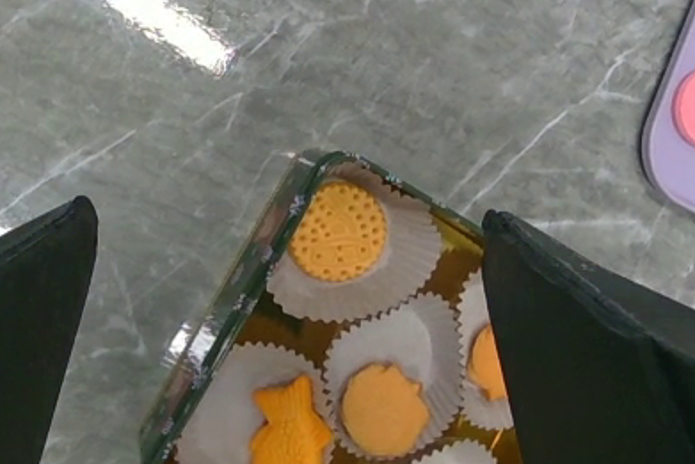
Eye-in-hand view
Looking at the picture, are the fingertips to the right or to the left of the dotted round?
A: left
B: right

A

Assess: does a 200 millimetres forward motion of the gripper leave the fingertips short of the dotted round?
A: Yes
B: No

B

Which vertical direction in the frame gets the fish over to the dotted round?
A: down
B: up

B

